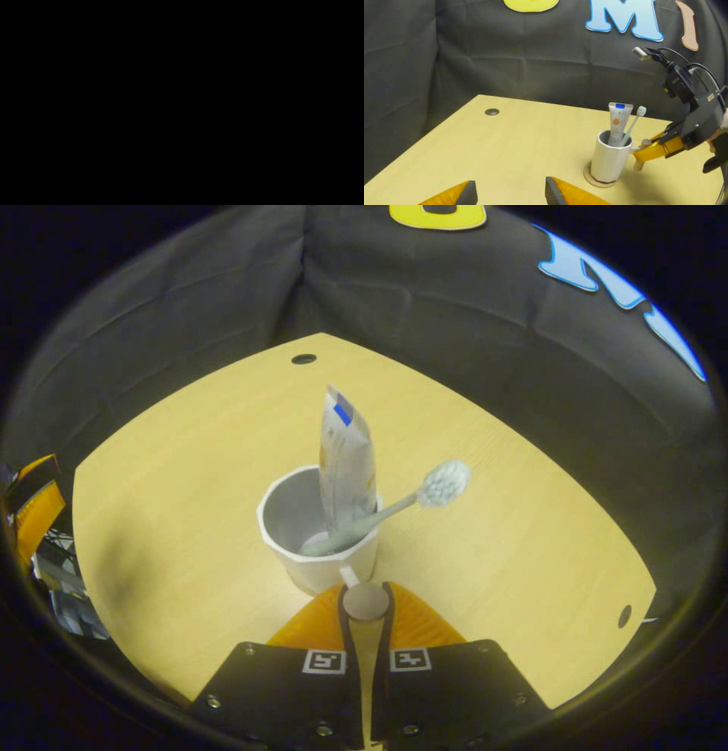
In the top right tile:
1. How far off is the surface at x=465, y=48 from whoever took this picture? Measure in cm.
81.2 centimeters.
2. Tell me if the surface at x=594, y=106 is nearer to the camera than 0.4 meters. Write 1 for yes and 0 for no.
0
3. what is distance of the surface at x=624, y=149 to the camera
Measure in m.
0.321 meters.
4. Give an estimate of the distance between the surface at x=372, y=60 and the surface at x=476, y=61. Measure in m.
0.569 meters.
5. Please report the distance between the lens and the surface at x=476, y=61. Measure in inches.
32.8 inches.
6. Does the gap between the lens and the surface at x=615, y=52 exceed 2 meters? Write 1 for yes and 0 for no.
0
